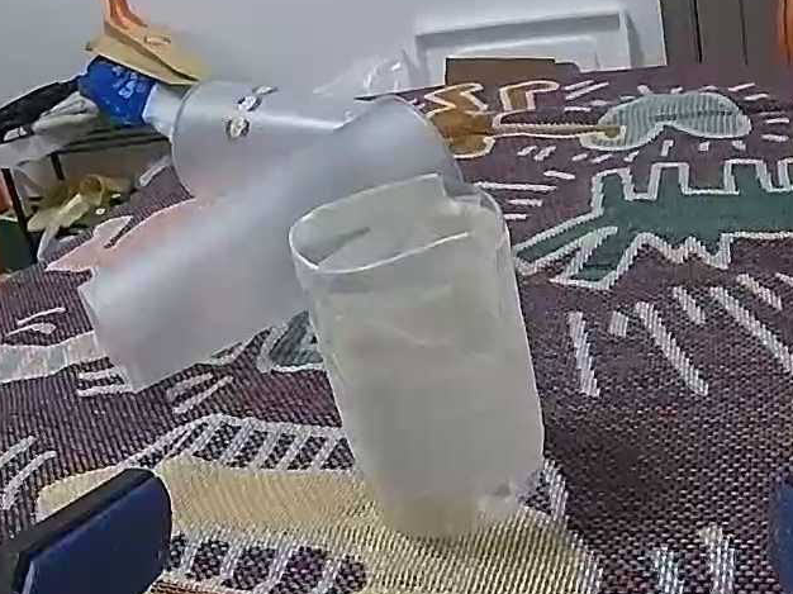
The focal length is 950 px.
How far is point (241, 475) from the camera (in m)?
0.349
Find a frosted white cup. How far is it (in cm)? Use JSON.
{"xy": [409, 281], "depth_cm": 25.8}
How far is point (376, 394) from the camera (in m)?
0.271
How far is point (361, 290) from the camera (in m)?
0.257
